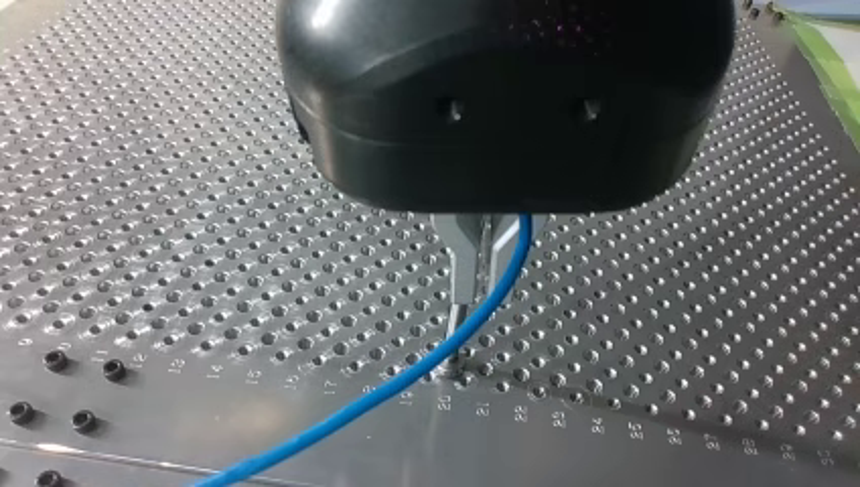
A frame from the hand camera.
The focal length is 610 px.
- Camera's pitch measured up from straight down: 47°
